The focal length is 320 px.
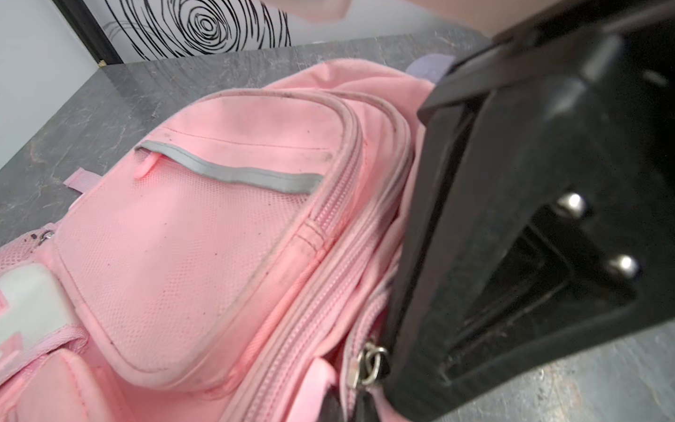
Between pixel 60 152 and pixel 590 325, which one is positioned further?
pixel 60 152

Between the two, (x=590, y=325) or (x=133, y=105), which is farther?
(x=133, y=105)

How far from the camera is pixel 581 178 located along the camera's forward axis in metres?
0.06

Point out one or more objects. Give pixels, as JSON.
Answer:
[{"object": "metal zipper ring", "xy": [367, 364]}]

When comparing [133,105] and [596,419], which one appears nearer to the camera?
[596,419]

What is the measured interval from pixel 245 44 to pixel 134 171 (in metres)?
0.44

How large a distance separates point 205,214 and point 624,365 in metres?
0.27

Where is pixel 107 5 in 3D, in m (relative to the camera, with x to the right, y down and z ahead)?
(-0.398, -0.332, 0.580)

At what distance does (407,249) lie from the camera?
3.62 inches

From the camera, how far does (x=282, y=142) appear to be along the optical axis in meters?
0.16

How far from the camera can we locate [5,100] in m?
0.48

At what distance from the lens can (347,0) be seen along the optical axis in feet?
0.23

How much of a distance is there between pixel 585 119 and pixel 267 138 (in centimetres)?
14.5

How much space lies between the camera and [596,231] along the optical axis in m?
0.06

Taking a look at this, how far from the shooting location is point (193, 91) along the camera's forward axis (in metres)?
0.48

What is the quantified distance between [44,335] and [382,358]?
20.7 cm

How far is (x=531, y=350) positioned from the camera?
77mm

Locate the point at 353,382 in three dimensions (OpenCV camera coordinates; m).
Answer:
(0.005, 0.044, 0.084)
